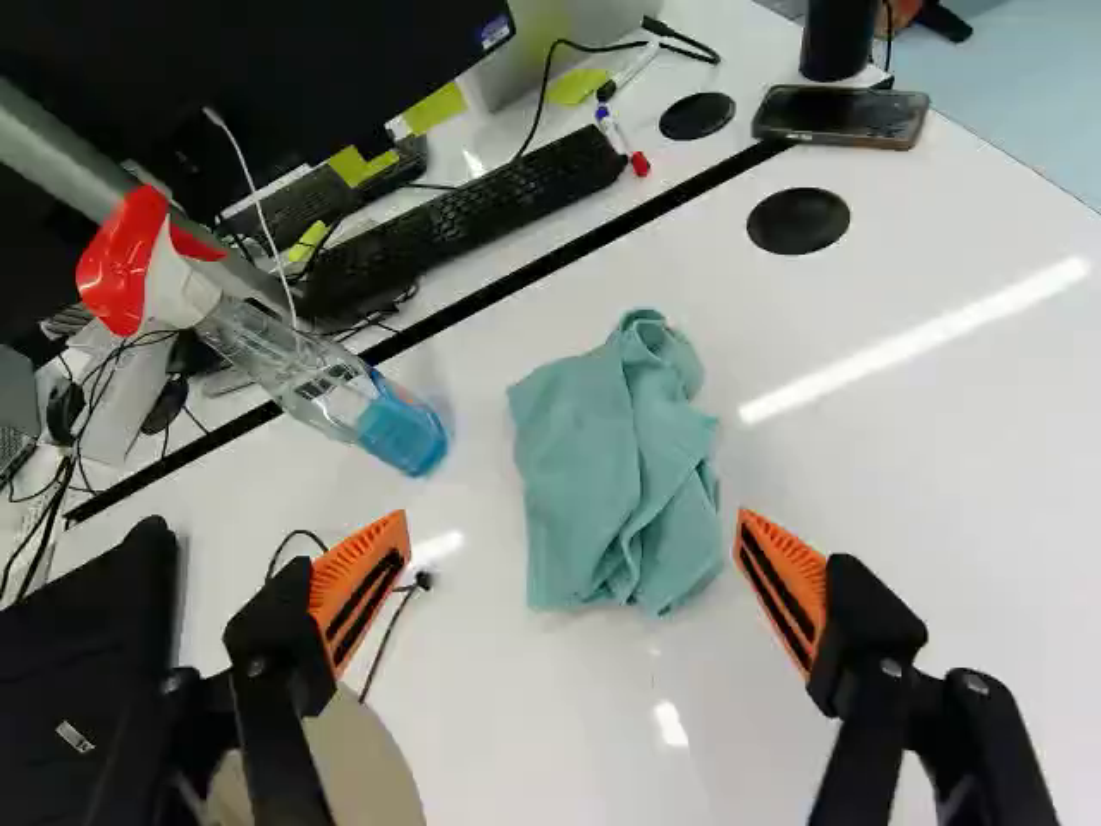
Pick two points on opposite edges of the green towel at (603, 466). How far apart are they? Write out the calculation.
Physical span ≈ 14.3 cm
Opposite edges: (521, 474), (706, 456)
Span in pixels = √((706 - 521)² + (474 - 456)²) = 186 px
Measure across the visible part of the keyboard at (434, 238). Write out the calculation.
Physical span ≈ 43.9 cm
Opposite edges: (299, 306), (613, 149)
Span in pixels = √((613 - 299)² + (306 - 149)²) = 351 px
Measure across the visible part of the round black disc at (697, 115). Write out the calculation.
Physical span ≈ 9.0 cm
Opposite edges: (660, 130), (732, 102)
Span in pixels = √((732 - 660)² + (130 - 102)²) = 77 px
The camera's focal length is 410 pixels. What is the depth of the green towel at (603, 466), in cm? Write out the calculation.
Distance from the camera = focal length × physical span / span in pixels = 410 × 14.3 / 186 = 31.5 cm
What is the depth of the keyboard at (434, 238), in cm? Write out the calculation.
Distance from the camera = focal length × physical span / span in pixels = 410 × 43.9 / 351 = 51.3 cm
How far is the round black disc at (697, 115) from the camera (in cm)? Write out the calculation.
Distance from the camera = focal length × physical span / span in pixels = 410 × 9.0 / 77 = 47.9 cm
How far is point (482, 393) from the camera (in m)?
0.430
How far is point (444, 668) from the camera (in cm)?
32.2
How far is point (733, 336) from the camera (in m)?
0.371
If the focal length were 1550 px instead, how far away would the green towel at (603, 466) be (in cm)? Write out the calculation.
Distance from the camera = focal length × physical span / span in pixels = 1550 × 14.3 / 186 = 119.2 cm
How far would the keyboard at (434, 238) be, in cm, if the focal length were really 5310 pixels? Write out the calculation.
Distance from the camera = focal length × physical span / span in pixels = 5310 × 43.9 / 351 = 664.1 cm
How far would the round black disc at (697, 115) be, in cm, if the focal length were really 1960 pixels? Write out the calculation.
Distance from the camera = focal length × physical span / span in pixels = 1960 × 9.0 / 77 = 229.1 cm
